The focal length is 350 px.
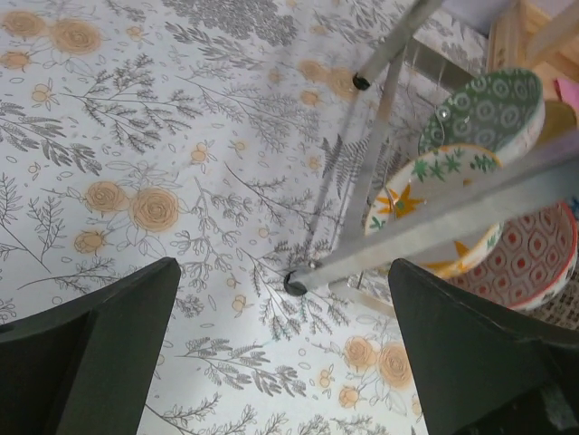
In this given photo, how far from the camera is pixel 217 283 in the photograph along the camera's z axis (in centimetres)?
29.7

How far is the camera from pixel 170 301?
142 mm

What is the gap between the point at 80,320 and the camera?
0.083 m

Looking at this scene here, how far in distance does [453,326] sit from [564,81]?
2.199ft

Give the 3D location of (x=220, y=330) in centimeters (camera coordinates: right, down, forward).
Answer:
(-5.8, 8.7, 28.6)

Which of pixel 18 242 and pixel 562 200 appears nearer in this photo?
pixel 562 200

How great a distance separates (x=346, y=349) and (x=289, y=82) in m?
0.283

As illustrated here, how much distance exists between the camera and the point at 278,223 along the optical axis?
33.2 centimetres

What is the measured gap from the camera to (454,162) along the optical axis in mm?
292

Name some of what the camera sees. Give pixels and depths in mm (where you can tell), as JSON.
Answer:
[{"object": "star-patterned bowl", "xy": [425, 194], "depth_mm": 319}, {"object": "red-patterned bowl", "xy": [529, 263]}, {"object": "green bowl", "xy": [493, 112], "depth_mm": 356}]

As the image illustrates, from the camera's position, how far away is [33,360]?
0.066 m

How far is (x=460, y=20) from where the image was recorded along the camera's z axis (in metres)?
0.539

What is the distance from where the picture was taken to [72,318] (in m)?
0.083

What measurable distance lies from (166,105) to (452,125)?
29.8 cm

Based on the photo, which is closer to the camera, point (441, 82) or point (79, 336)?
point (79, 336)

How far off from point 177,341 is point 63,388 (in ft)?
0.686

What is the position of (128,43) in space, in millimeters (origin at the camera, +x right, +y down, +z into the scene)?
(-157, -172, 334)

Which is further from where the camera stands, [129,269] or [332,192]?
[332,192]
